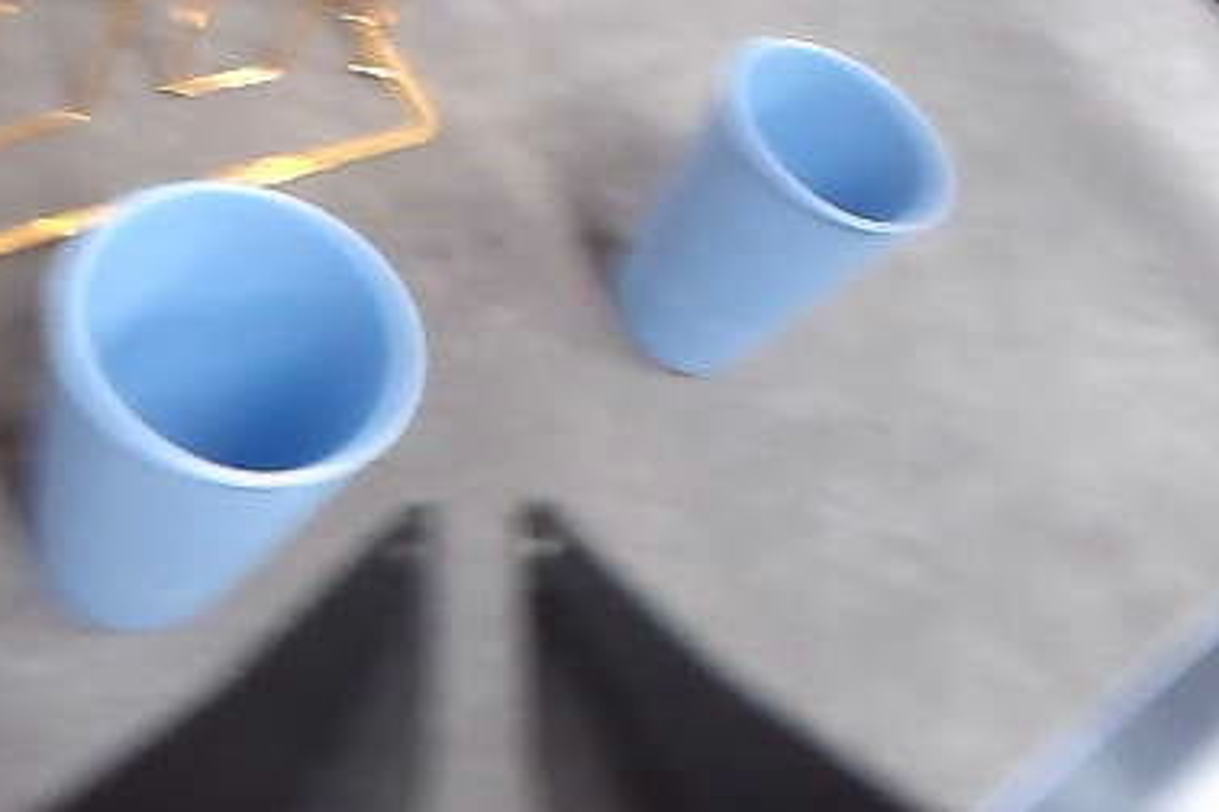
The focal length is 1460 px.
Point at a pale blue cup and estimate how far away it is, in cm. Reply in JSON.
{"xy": [233, 343], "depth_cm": 38.7}
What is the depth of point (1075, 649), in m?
0.524
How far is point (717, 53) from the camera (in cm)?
66.8
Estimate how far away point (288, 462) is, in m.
0.385
